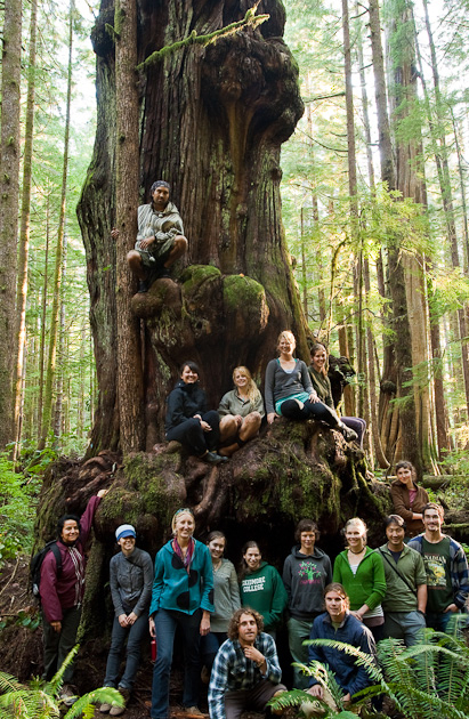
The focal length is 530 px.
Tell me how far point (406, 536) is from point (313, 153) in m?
17.4

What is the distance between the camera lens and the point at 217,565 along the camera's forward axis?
526 centimetres

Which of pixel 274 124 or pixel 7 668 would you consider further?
pixel 274 124

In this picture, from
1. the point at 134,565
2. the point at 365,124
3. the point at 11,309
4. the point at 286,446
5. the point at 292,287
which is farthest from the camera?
the point at 365,124

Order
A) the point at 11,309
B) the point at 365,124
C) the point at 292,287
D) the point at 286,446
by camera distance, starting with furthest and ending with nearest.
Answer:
1. the point at 365,124
2. the point at 11,309
3. the point at 292,287
4. the point at 286,446

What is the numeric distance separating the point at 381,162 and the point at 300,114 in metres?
5.15

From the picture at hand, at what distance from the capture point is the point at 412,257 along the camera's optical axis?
1081 centimetres

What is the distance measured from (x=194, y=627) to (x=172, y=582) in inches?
18.0

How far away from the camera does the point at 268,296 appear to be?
7.56 meters

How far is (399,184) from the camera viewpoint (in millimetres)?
12234

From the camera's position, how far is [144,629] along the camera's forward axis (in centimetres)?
505

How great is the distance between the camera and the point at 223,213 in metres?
7.82

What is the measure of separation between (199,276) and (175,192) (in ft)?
5.50

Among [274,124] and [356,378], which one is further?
[356,378]

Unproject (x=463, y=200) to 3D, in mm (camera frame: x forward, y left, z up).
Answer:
(21547, -9356, 6493)

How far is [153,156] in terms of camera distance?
772 cm

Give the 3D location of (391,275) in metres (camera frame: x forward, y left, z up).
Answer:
(12.59, -3.75, 2.00)

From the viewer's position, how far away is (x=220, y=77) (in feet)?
24.1

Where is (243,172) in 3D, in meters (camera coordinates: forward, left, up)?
(8.11, -0.14, 2.86)

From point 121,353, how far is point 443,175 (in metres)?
16.0

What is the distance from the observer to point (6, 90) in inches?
396

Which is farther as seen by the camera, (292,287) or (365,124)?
(365,124)

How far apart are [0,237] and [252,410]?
245 inches
